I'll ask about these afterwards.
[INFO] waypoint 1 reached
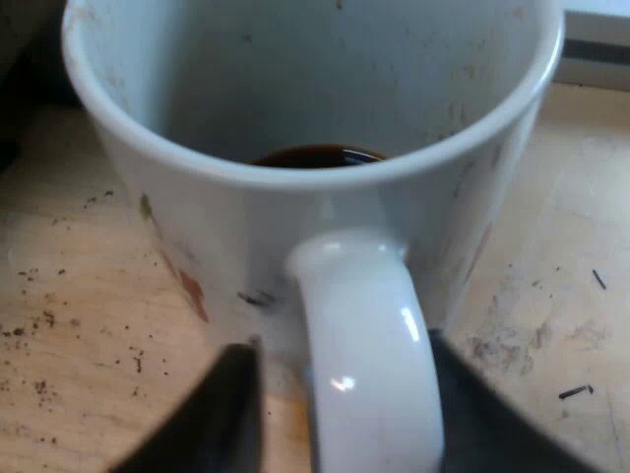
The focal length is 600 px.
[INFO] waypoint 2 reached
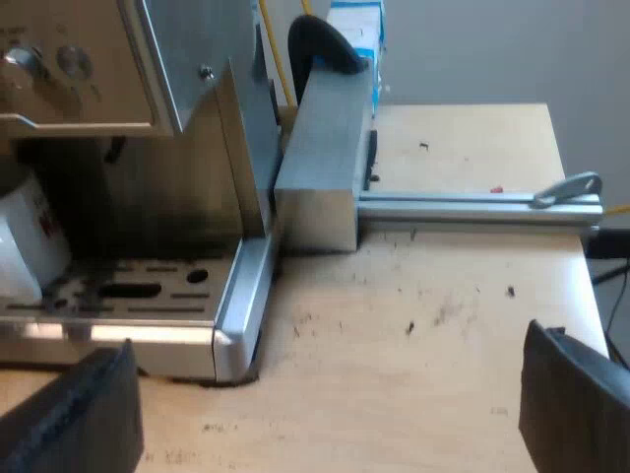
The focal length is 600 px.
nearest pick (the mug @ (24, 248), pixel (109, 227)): The mug @ (24, 248)
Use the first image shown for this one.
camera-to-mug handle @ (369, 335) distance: 8.5 cm
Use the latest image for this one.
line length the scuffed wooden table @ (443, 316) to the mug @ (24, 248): 36.1 cm
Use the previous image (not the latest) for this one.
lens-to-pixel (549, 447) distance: 7.0 cm
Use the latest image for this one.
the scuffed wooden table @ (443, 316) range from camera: 55.1 cm
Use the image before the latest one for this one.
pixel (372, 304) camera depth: 8.8 cm
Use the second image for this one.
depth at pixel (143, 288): 53.2 cm
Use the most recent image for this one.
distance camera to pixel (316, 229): 60.9 cm
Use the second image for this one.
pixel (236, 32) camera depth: 49.5 cm
